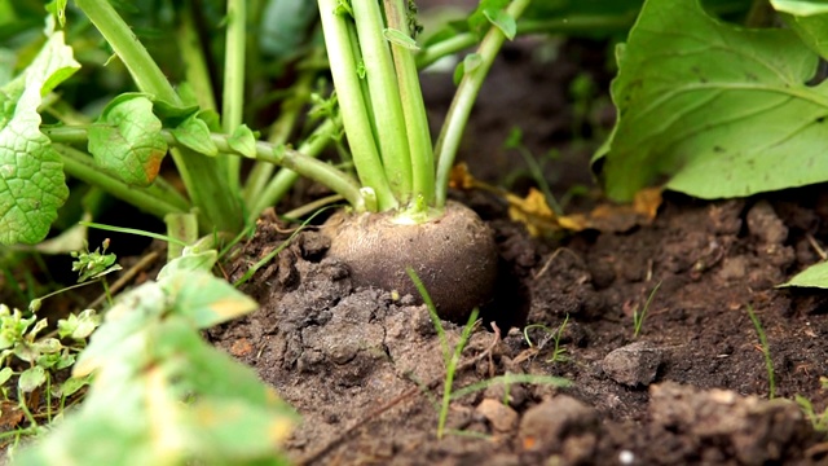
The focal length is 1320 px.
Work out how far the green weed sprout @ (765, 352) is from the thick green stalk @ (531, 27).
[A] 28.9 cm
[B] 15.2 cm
[A] 28.9 cm
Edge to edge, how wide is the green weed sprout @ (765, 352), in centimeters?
0.4 cm
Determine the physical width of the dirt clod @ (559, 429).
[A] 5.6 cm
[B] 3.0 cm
[B] 3.0 cm
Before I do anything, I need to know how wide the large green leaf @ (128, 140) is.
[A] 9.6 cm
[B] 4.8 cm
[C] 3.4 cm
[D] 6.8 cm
[C] 3.4 cm
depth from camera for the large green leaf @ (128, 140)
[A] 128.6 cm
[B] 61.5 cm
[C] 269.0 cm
[B] 61.5 cm
